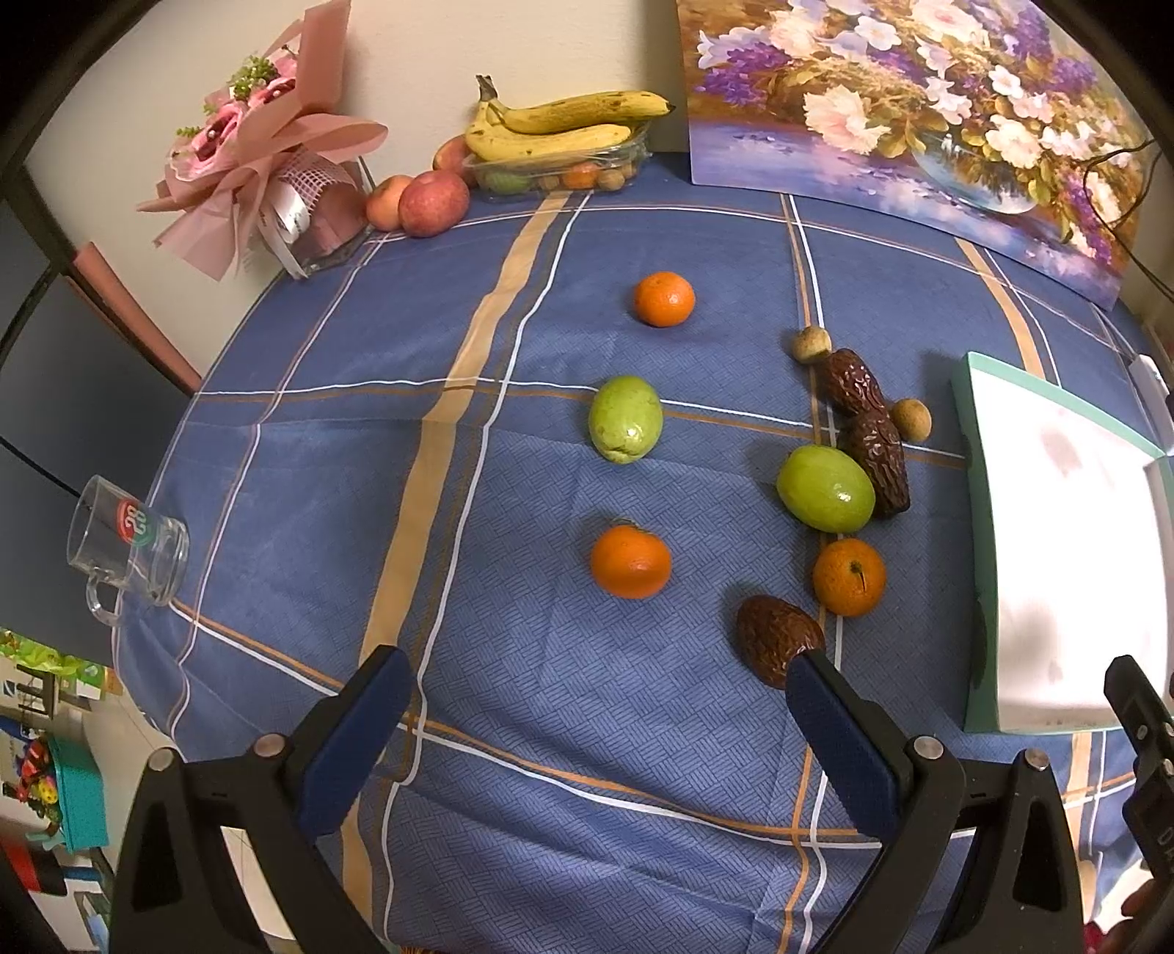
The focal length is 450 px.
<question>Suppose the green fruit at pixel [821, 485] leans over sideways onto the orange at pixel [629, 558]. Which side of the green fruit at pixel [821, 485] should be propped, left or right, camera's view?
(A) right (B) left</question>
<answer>(B) left</answer>
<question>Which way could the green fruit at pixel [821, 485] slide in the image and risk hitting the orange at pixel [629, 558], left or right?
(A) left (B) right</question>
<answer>(A) left</answer>
